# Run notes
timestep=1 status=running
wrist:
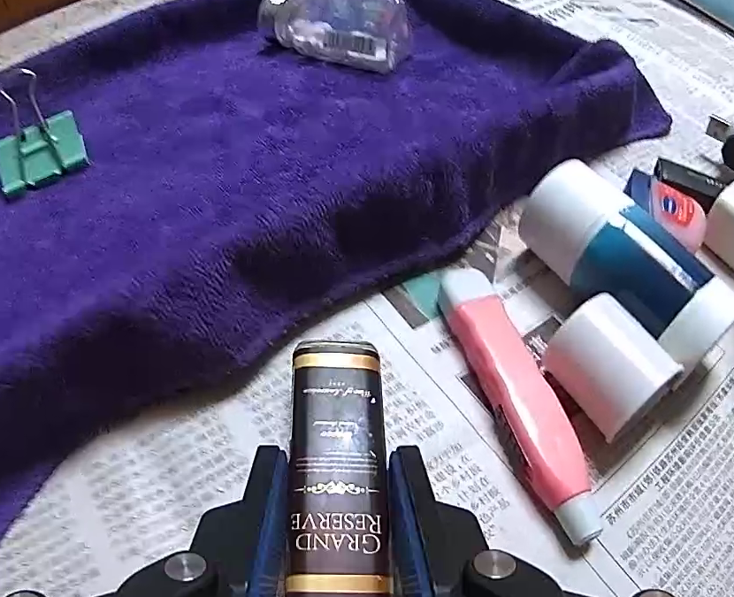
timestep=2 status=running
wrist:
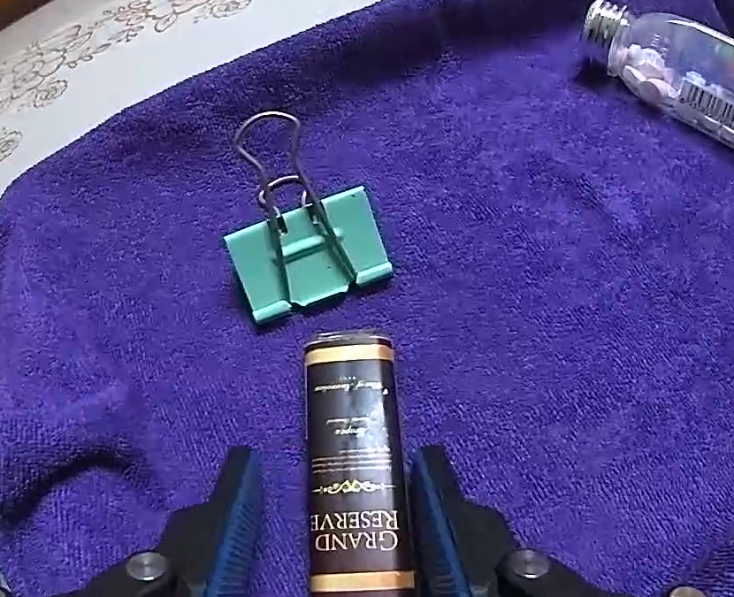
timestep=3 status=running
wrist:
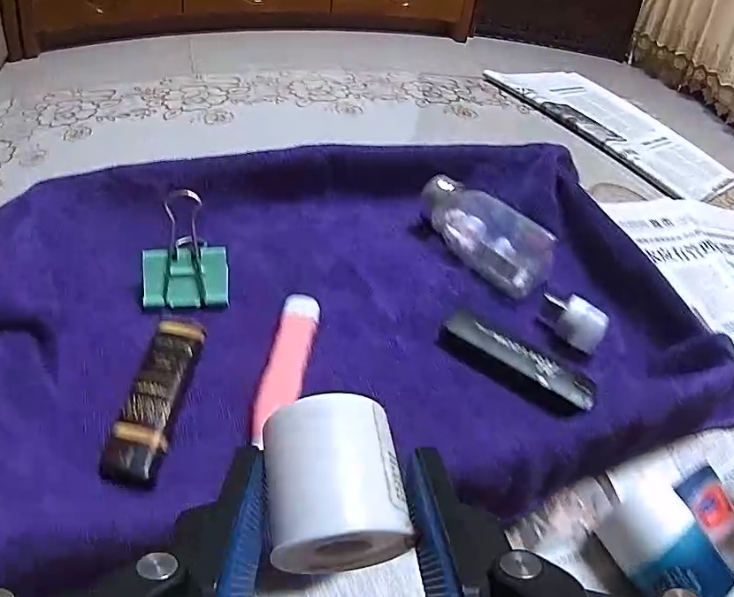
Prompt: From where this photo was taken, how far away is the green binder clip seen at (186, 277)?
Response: About 24.8 centimetres from the camera.

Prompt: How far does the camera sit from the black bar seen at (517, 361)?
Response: Approximately 24.3 centimetres.

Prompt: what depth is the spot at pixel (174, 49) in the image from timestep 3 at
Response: It's roughly 165.9 centimetres from the lens.

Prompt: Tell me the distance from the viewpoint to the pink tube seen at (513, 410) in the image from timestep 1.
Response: Around 13.6 centimetres.

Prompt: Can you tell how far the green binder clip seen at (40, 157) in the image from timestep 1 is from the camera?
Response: About 20.3 centimetres from the camera.

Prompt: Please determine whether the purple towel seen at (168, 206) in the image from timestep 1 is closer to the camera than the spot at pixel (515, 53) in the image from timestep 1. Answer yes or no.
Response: yes

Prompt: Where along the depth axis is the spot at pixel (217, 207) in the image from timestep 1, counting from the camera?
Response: 19.4 centimetres, roughly.

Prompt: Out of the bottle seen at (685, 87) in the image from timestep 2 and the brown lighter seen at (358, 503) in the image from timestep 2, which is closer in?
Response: Should be the brown lighter.

